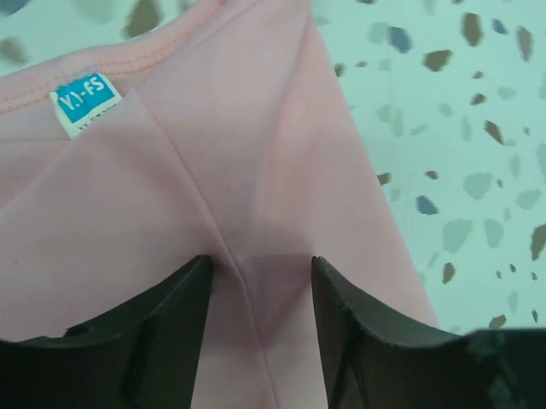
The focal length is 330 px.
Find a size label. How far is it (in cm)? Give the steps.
Position in the image: (80, 101)
Endpoints: (58, 118), (109, 81)
Size in pixels = √((109 − 58)² + (118 − 81)²) = 63 px
Actual size ≈ 2.5 cm
Distance from the camera = focal length × actual size ÷ size in pixels = 330 × 2.5 ÷ 63 = 13.1 cm
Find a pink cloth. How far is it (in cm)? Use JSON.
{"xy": [228, 157], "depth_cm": 14.7}
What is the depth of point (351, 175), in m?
0.168
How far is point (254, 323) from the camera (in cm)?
15.4
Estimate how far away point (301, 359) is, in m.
0.161
